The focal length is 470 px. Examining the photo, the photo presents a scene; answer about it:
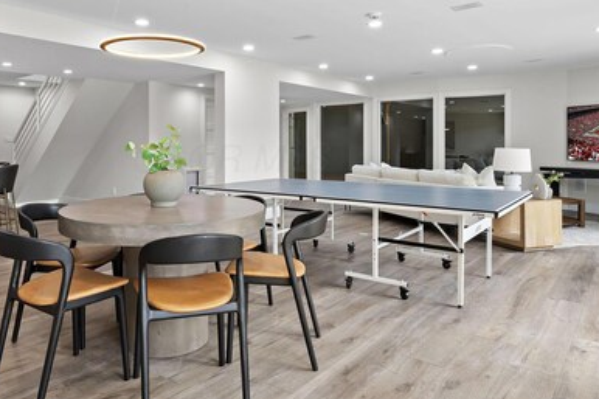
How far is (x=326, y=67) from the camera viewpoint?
8.19 metres

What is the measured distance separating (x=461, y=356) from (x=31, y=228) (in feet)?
8.33

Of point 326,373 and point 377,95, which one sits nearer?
point 326,373

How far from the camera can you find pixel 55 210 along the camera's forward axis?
9.34ft

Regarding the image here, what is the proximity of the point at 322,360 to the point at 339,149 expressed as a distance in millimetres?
9130

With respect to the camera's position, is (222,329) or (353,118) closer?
(222,329)

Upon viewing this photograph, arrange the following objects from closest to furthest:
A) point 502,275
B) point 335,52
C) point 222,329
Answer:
point 222,329 → point 502,275 → point 335,52

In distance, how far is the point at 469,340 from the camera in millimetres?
3160

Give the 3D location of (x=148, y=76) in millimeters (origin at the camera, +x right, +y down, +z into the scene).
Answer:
(-2352, -1902, 6980)

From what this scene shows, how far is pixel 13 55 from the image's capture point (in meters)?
5.07

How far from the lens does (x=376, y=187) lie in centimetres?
483

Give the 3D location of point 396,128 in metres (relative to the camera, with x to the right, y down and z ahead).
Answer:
(2.12, -1.64, 11.00)

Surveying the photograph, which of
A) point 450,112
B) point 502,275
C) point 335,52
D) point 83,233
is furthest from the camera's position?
point 450,112

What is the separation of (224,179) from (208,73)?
157cm

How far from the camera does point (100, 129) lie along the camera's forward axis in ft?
28.1

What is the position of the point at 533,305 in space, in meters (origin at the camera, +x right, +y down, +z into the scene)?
(1.69, 0.76, 3.89)

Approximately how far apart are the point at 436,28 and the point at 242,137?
2980mm

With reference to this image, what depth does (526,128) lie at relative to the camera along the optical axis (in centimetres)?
943

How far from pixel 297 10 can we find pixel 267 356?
3388mm

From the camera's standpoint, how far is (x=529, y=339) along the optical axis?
10.6 ft

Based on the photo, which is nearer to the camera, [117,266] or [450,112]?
[117,266]

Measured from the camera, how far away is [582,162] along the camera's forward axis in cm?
882

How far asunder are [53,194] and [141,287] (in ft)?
26.5
